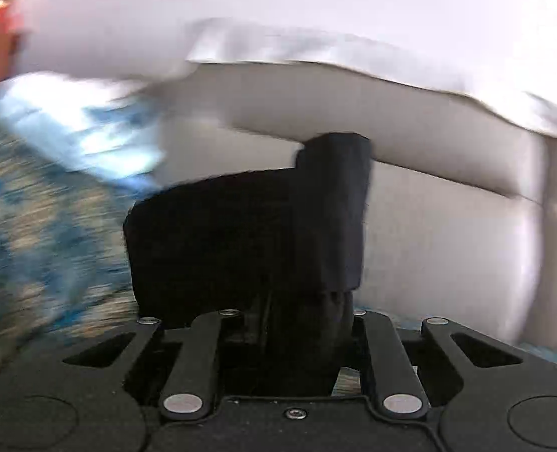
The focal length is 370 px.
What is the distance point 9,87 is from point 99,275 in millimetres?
362

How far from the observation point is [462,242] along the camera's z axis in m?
0.54

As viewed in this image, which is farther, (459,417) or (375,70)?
(375,70)

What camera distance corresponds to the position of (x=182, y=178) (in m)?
0.59

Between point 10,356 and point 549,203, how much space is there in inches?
32.40

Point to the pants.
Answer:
(257, 230)

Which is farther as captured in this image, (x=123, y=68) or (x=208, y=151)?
(x=123, y=68)

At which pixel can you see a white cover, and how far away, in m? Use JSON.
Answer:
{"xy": [347, 55], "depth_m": 0.574}

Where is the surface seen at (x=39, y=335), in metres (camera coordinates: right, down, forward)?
(-0.231, 0.109, 0.298)

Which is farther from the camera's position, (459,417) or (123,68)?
(123,68)

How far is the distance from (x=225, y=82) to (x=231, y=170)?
0.16 m

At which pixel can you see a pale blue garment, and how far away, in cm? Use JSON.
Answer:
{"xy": [86, 129], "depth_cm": 52.2}

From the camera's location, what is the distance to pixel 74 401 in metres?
0.06

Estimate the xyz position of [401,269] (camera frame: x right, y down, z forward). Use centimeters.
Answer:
(18.3, 6.6, 53.8)

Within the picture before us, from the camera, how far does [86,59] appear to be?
0.91 metres

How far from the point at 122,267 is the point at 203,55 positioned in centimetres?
39.0

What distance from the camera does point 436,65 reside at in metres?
0.57

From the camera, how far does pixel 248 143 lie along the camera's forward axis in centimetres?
59.2

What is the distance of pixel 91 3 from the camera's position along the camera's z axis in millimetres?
867

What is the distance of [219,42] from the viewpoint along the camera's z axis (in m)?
0.61
